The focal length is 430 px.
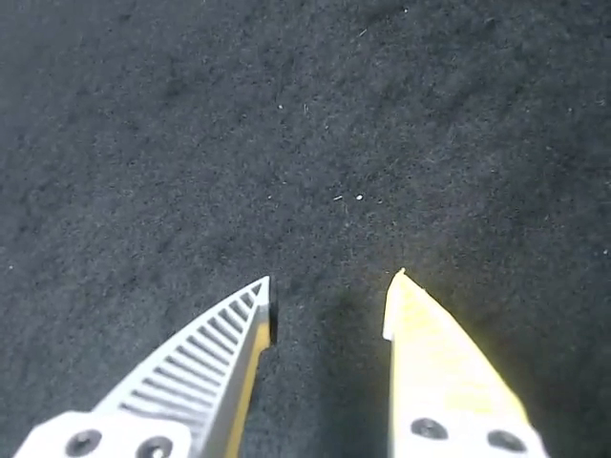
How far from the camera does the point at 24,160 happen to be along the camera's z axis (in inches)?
7.59

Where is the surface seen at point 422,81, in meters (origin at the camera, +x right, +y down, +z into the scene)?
(0.045, -0.056, 0.164)

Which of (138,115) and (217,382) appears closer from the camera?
(217,382)

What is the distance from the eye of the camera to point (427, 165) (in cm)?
15.6

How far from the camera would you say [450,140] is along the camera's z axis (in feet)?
0.515

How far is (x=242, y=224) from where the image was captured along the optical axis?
16.3cm

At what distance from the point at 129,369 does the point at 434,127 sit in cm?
14.4

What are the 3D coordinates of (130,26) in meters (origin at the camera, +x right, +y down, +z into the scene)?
(-0.077, -0.090, 0.192)

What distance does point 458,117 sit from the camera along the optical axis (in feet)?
0.520

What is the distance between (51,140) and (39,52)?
0.044m

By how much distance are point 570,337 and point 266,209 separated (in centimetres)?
10.9

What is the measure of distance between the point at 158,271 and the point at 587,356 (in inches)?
5.88

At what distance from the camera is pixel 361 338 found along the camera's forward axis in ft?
0.475

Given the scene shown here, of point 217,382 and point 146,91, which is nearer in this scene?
point 217,382

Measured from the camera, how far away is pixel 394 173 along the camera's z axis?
0.157m

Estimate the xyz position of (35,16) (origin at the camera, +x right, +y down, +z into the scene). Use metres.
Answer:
(-0.127, -0.100, 0.203)

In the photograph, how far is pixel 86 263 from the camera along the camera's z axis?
17.6 centimetres

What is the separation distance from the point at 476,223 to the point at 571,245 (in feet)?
0.098

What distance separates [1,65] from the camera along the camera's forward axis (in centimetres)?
19.9

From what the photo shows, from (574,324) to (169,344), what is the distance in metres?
0.121
